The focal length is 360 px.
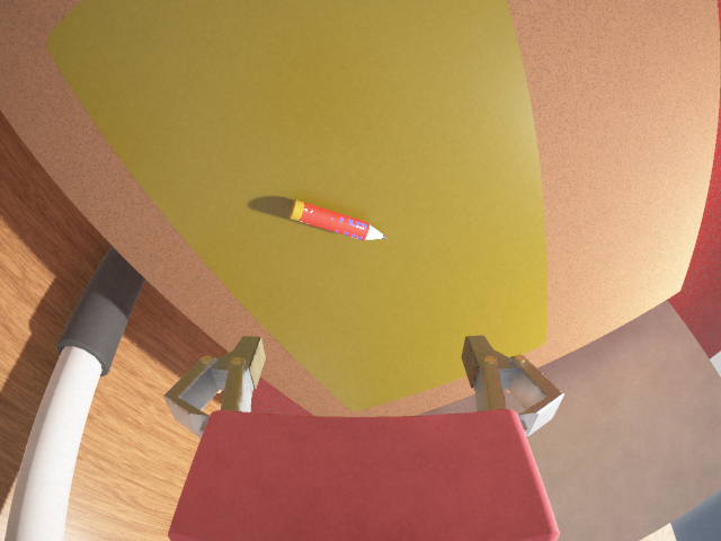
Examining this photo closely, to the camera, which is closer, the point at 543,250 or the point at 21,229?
the point at 543,250

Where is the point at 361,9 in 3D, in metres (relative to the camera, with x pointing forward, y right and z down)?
(0.202, 0.000, -0.183)

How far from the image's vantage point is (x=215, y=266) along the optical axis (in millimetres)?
336

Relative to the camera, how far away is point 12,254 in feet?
1.242

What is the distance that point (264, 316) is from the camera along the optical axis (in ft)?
1.277

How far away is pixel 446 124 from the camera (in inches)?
10.55

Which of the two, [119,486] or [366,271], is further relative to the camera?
[119,486]

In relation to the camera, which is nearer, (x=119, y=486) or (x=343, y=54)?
(x=343, y=54)

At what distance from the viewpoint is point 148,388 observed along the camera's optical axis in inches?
22.63

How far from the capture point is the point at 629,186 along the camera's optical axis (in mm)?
324

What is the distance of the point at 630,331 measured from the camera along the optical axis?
0.570 m

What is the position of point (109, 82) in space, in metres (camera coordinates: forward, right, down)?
(0.203, -0.197, -0.147)

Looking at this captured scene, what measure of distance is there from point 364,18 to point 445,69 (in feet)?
0.240

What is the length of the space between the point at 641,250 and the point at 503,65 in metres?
0.358

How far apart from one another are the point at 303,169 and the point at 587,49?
27.5cm

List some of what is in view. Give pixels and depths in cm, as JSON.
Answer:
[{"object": "marker", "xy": [332, 221], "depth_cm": 30.0}]

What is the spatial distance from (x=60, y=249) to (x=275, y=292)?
0.473 m

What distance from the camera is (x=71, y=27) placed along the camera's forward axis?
16.3 cm
